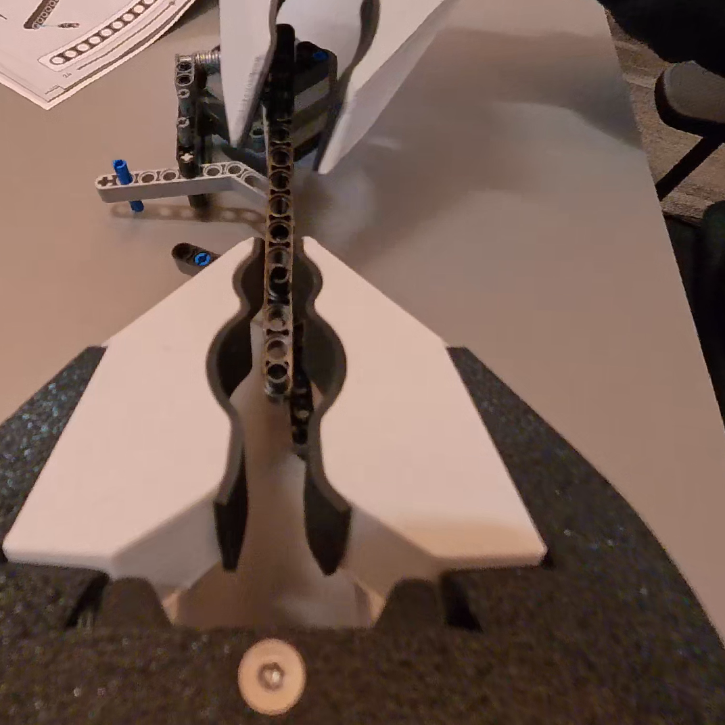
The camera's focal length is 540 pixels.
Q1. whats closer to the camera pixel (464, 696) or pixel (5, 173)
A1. Pixel (464, 696).

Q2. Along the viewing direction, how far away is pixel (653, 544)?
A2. Somewhere near 75 mm.

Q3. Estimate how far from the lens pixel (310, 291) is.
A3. 116 mm, roughly.

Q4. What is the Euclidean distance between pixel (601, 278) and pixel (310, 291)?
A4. Looks like 179 mm.

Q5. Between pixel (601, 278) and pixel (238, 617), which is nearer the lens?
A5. It looks like pixel (238, 617) is nearer.

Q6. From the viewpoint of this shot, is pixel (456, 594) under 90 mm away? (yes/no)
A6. yes

